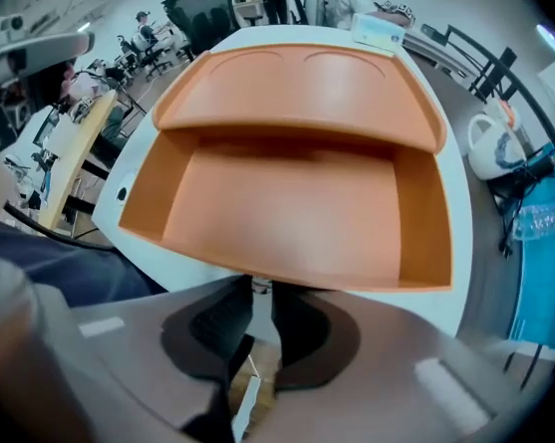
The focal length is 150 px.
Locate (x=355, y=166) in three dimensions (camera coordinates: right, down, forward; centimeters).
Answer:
(6.6, -4.5, 11.5)

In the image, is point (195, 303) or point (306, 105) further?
point (306, 105)

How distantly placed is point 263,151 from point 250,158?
13 mm

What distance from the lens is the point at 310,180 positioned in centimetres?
11.7

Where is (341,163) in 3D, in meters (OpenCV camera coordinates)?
(0.054, -0.048, 0.117)

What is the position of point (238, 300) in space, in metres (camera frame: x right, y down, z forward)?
(-0.024, 0.051, 0.091)

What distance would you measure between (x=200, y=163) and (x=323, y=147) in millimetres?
116

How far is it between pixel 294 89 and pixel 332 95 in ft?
0.107

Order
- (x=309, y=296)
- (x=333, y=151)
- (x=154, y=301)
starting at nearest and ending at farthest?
(x=154, y=301)
(x=309, y=296)
(x=333, y=151)

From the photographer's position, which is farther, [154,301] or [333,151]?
[333,151]

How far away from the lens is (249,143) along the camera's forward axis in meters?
0.126

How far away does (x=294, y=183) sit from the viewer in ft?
0.386

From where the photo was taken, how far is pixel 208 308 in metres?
0.061

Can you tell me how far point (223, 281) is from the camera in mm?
93

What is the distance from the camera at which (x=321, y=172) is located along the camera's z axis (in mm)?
117

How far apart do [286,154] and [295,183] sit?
28 mm

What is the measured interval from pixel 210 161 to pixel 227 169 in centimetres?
2.1

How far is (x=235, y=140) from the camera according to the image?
127 mm

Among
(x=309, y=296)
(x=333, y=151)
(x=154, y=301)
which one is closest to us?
(x=154, y=301)

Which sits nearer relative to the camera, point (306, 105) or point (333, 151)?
point (306, 105)

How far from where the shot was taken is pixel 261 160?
12.3cm

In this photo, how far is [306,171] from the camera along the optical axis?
0.388ft

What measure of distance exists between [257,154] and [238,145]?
2.2 centimetres
